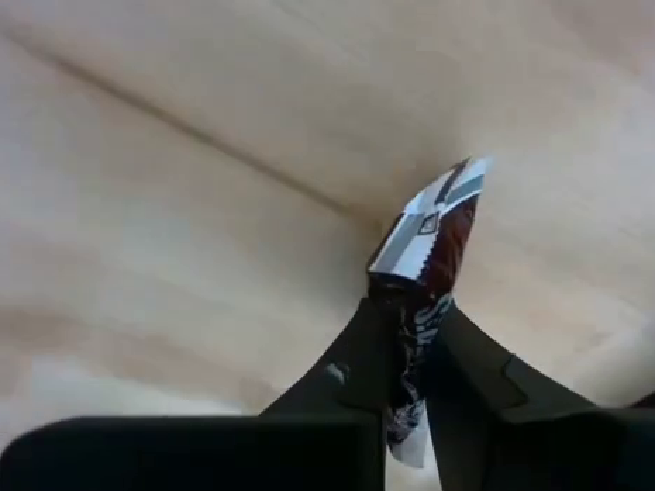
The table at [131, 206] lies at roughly 0.107 m from the camera.
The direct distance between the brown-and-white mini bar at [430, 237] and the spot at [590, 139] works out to 0.042 m.
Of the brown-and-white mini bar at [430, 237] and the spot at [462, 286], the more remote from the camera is the spot at [462, 286].
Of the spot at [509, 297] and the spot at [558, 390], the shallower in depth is the spot at [558, 390].
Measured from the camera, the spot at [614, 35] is 0.076 m away.
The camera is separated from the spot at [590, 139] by 0.090 m.
